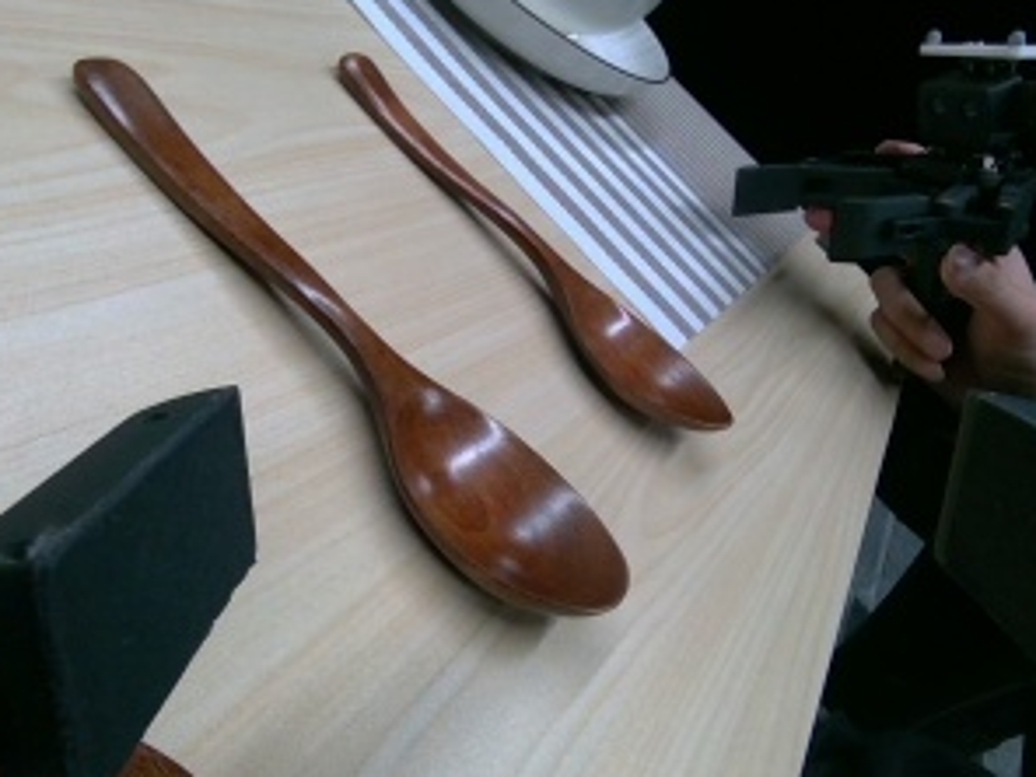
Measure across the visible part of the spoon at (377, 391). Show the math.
Real span ≈ 17.9 cm
Edge pixels: (77, 91), (596, 610)
Span in pixels = sqrt((596 - 77)^2 + (610 - 91)^2) = 734 px
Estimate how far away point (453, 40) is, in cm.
35.2
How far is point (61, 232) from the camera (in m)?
0.16
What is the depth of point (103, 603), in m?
0.06
